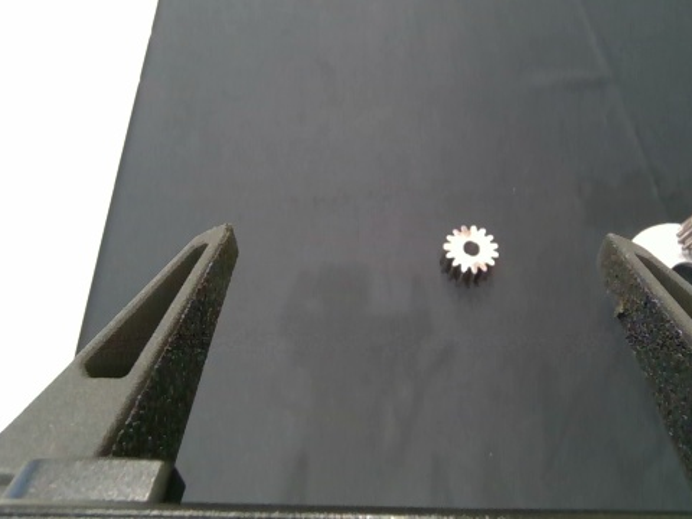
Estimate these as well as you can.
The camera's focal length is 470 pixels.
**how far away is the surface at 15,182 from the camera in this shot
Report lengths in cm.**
51.3 cm

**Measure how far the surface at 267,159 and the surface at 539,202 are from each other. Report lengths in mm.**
297 mm

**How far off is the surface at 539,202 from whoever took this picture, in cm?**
48.3 cm

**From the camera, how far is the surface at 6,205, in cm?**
50.0 cm

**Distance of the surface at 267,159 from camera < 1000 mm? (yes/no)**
yes

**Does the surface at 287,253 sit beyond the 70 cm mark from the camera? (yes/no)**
no

